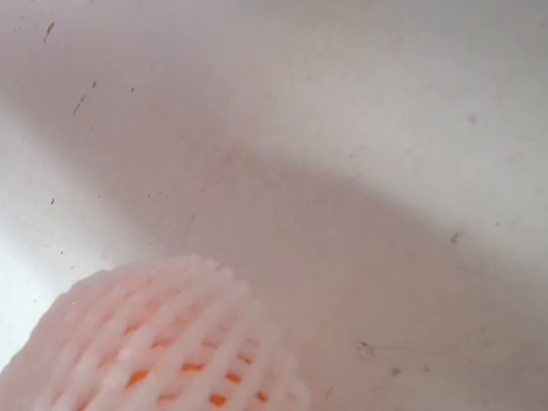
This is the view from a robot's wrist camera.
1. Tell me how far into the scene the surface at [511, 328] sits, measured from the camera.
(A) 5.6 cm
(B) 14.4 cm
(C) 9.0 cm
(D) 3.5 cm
B
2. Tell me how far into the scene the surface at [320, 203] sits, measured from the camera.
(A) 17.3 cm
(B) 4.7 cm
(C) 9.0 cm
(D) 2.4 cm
A
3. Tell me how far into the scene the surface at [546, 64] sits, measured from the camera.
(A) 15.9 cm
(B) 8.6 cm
A
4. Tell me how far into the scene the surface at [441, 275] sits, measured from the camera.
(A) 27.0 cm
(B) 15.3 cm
B
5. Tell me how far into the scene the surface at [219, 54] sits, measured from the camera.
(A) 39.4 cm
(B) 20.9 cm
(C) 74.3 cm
B
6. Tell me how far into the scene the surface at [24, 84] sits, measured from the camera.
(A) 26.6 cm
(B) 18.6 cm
A
